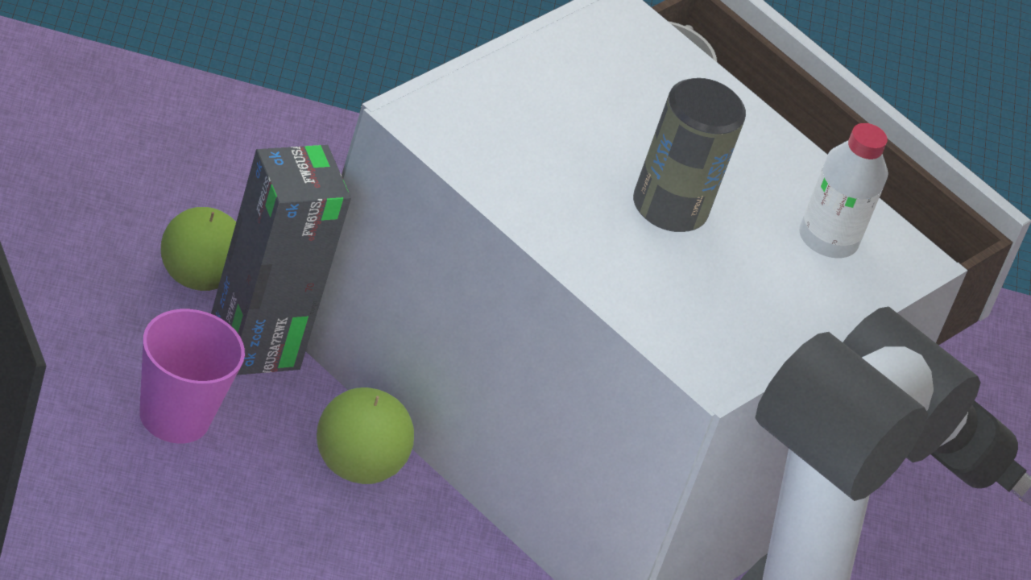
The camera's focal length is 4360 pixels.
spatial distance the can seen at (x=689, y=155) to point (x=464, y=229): 0.20 metres
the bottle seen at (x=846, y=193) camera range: 3.62 metres
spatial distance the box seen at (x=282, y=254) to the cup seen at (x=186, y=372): 0.14 metres
